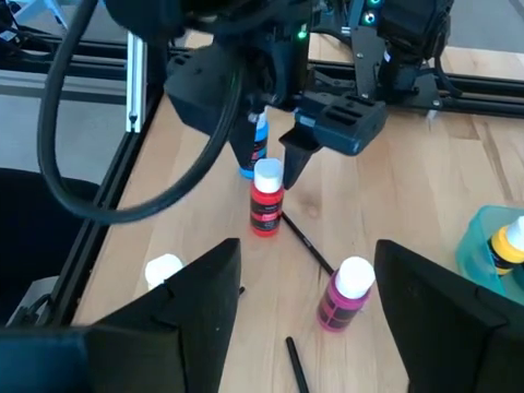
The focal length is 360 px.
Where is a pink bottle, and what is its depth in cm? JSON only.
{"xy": [347, 294], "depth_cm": 27.2}
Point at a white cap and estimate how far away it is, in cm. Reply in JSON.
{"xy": [357, 273], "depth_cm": 26.8}
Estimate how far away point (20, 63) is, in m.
0.531
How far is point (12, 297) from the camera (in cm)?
58.1
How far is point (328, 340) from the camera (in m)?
0.333
